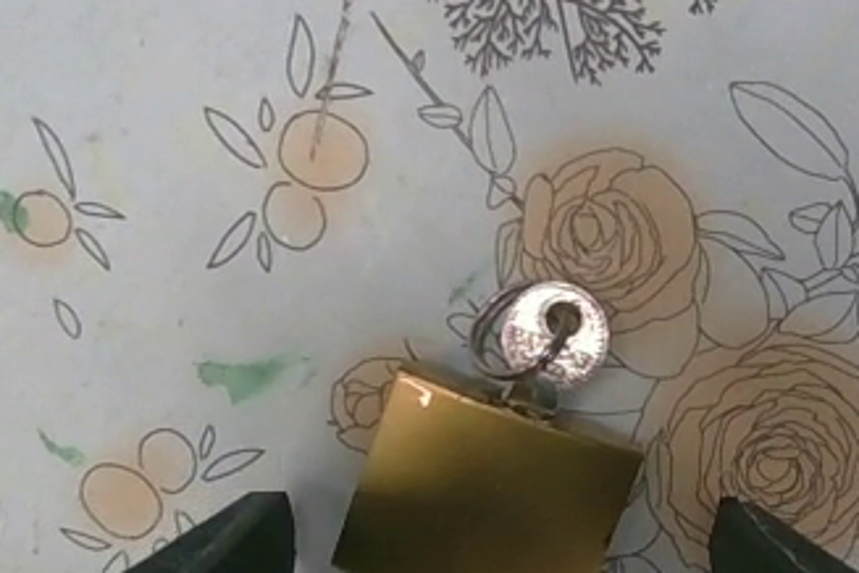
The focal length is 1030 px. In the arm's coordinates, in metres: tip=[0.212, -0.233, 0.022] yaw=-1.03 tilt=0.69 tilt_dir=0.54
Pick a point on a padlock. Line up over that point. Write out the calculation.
Padlock: pixel (489, 503)
Going straight down, the gripper lands at: (503, 520)
Gap right in the picture: about -0.001 m
Gap up in the picture: about 0.004 m
Picture right, in the arm's axes = (cos(yaw), sin(yaw)) = (cos(-1.03), sin(-1.03)) = (0.515, -0.857)
Picture up, in the arm's axes = (-sin(yaw), cos(yaw)) = (0.857, 0.515)
Move = gap right * picture right + gap up * picture up = -0.001 * (0.515, -0.857) + 0.004 * (0.857, 0.515) = (0.003, 0.003) m
New position = tip + move = (0.212, -0.233) + (0.003, 0.003) = (0.215, -0.230) m
Length of the move = sqrt(0.003^2 + 0.003^2) = 0.004 m
Lined up already (within 0.02 m)? 0.004 < 0.02, so yes
